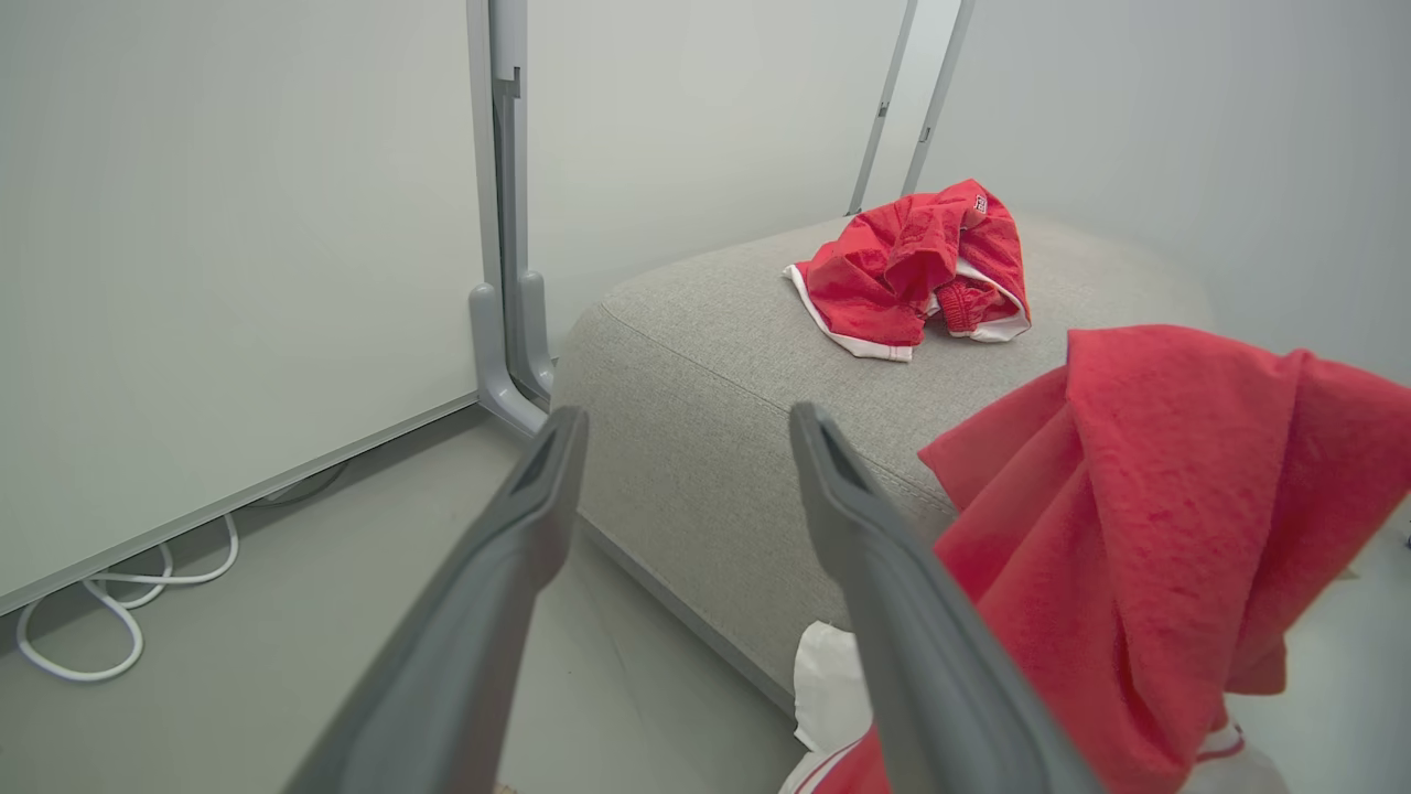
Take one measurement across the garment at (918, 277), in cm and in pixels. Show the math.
True size ≈ 17.9 cm
Edge pixels: (806, 308), (1020, 251)
Apparent size = sqrt((1020 - 806)^2 + (308 - 251)^2) = 221 px
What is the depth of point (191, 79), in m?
0.411
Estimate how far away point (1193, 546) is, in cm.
15.6
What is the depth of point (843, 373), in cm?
40.9
